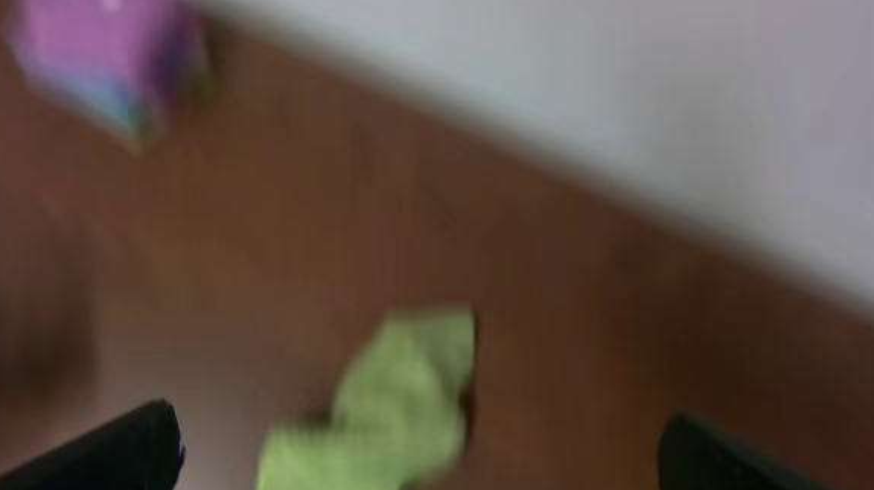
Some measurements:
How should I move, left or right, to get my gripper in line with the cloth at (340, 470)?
Left
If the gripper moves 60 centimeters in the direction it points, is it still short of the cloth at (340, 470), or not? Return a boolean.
False
